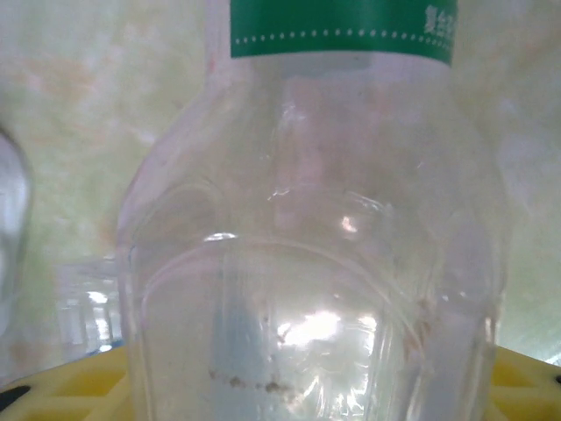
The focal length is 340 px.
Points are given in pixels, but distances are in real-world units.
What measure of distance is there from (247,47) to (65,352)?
353 millimetres

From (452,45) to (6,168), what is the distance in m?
0.397

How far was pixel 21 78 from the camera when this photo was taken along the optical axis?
1.106ft

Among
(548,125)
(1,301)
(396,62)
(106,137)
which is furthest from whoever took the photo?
(1,301)

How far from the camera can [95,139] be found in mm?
283

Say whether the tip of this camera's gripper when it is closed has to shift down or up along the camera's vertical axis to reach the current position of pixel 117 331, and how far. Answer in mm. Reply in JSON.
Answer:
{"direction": "down", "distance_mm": 39}

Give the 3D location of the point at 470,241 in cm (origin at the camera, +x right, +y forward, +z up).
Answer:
(8.1, 14.7, -1.3)

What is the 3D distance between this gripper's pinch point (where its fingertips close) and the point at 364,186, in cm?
10.0

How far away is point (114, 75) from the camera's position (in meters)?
0.261

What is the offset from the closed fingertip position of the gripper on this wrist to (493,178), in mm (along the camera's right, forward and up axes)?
(85, 47, 50)

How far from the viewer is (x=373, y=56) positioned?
6.38 inches

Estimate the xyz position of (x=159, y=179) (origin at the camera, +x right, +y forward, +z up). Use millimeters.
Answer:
(-88, 241, 22)

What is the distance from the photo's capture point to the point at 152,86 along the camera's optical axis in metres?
0.241

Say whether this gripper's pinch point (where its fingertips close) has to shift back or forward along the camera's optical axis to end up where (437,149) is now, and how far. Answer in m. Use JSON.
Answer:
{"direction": "forward", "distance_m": 0.059}

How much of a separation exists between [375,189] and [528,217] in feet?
0.208

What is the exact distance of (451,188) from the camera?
0.492 feet

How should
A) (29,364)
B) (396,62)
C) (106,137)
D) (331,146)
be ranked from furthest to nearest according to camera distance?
1. (29,364)
2. (106,137)
3. (331,146)
4. (396,62)

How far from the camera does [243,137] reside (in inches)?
8.12

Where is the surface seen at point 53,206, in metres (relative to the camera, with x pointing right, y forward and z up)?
(-0.226, 0.332, 0.004)

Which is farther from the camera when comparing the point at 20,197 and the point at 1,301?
the point at 1,301

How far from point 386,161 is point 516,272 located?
7.2 cm

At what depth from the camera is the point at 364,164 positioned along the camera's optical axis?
0.171 metres

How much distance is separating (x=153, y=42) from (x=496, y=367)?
0.854 feet

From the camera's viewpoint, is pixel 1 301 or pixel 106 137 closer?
pixel 106 137

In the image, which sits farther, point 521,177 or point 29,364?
point 29,364

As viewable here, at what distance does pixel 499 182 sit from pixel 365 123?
0.213 ft

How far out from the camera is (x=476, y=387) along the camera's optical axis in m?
0.062
